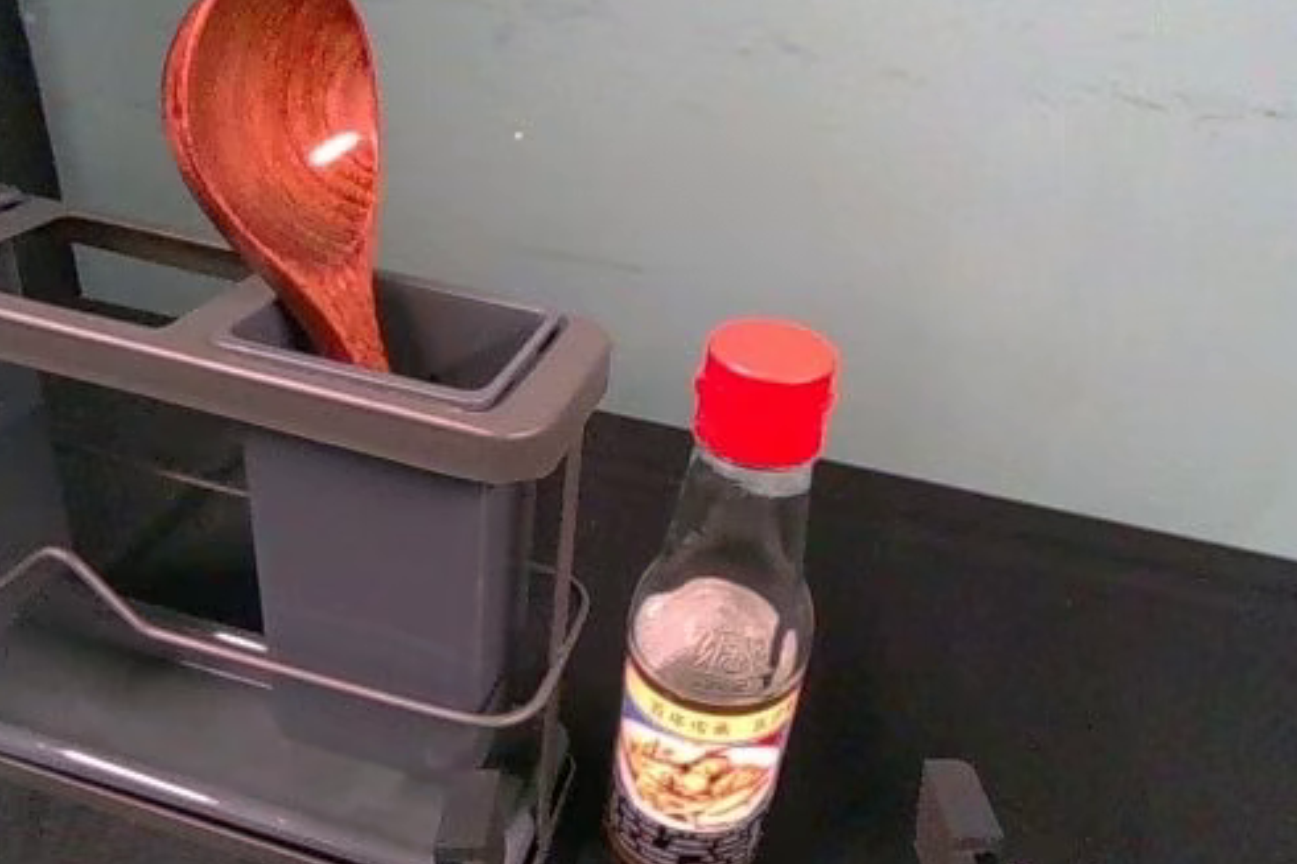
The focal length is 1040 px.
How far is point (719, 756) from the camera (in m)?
0.257
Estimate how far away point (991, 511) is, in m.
0.489
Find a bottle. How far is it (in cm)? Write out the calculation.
Position in the image: (722, 611)
Edge pixels: (638, 589), (813, 633)
Span in pixels = √((813 − 638)² + (633 − 589)²) = 180 px
Actual span ≈ 4.4 cm
Depth = focal length × actual span ÷ span in pixels = 1040 × 4.4 ÷ 180 = 25.4 cm
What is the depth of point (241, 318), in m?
0.222
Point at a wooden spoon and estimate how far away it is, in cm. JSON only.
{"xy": [268, 85], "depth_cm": 22.9}
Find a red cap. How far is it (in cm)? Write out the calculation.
Position in the image: (767, 373)
Edge pixels: (697, 388), (834, 400)
Span in pixels = √((834 − 697)² + (400 − 388)²) = 138 px
Actual span ≈ 2.9 cm
Depth = focal length × actual span ÷ span in pixels = 1040 × 2.9 ÷ 138 = 21.9 cm
